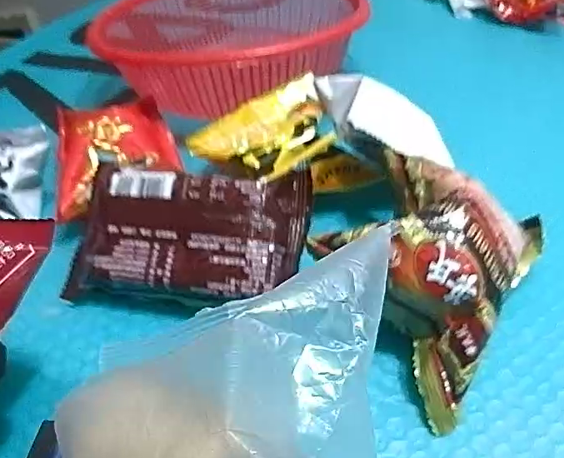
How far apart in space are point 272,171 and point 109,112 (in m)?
0.102

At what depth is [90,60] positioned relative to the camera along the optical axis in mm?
407

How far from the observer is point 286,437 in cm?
6.9

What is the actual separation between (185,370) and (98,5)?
21.95 inches

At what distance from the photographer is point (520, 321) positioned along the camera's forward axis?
0.191 metres

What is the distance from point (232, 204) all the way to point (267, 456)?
0.132m

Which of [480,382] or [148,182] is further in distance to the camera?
[148,182]

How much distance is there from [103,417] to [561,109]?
0.343 metres

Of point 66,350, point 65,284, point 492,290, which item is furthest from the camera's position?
point 65,284

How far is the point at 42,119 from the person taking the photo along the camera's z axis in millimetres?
336

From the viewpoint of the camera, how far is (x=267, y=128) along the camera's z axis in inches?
9.47

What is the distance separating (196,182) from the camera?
0.195 m

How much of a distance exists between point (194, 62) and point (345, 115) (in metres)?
0.082

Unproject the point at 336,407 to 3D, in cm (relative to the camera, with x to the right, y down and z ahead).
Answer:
(0.9, 2.7, 7.5)

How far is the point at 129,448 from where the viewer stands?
0.254 ft

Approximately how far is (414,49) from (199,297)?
0.944 feet

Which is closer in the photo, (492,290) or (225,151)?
(492,290)

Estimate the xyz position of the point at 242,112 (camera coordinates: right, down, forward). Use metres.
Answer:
(-0.018, -0.057, 0.248)

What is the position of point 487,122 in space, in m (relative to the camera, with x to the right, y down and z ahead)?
(0.130, -0.068, 0.297)

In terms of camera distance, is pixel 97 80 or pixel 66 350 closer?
pixel 66 350

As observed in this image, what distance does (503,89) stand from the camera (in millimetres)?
329

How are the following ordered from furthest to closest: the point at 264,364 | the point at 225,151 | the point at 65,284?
the point at 225,151 > the point at 65,284 > the point at 264,364

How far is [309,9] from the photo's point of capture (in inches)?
14.18
